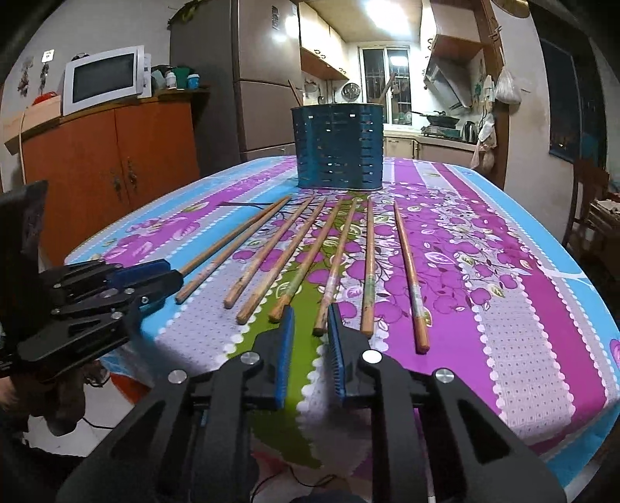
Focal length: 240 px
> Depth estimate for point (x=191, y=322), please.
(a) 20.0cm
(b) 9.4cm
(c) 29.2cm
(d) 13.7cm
d
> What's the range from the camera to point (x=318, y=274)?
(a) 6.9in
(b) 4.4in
a
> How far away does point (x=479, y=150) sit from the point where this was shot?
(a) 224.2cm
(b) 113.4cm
b
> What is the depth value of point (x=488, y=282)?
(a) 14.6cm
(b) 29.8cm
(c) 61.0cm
a
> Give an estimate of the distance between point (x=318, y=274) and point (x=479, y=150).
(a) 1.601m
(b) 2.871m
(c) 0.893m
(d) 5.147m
a
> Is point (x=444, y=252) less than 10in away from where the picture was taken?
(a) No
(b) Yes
b
